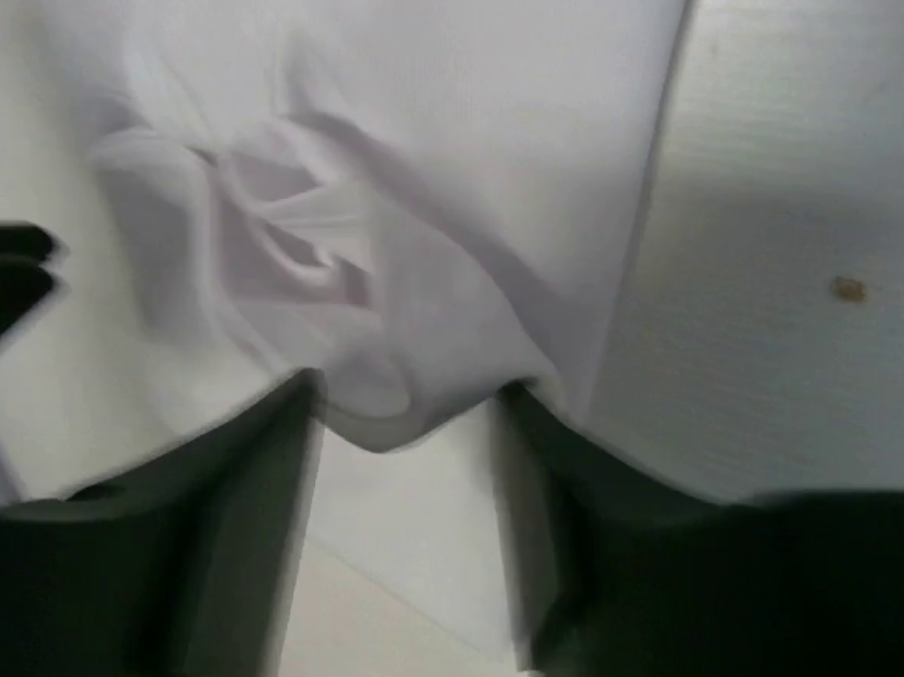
Would you say the cloth @ (399,398) is less than 3 centimetres from the gripper's fingertips? True or false?
true
